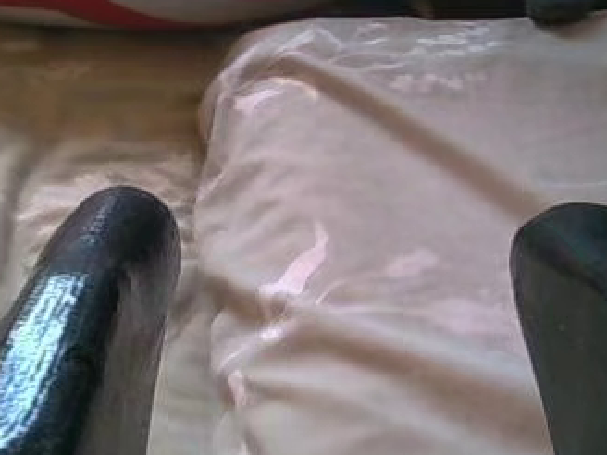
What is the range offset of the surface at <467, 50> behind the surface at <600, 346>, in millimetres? About 442 millimetres.
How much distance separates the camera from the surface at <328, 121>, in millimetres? 462 millimetres or so.
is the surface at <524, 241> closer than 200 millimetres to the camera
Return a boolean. True
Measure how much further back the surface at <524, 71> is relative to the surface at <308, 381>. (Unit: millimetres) by 174 millimetres
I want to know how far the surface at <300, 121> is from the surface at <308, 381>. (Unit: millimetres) 190 millimetres or so.
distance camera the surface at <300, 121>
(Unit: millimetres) Maybe 465 millimetres.
